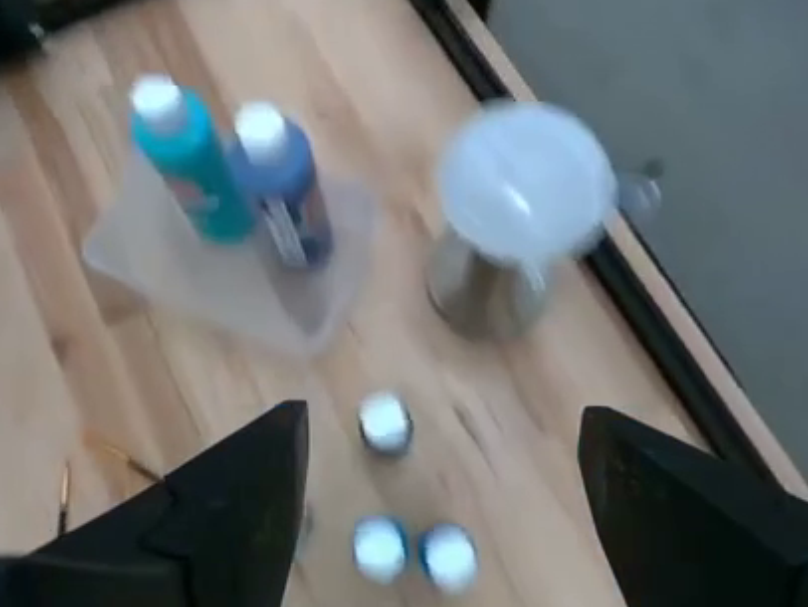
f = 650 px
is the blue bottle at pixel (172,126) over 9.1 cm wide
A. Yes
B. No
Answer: B. No
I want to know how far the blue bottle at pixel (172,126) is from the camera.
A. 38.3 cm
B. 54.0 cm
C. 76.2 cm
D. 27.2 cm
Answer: A. 38.3 cm
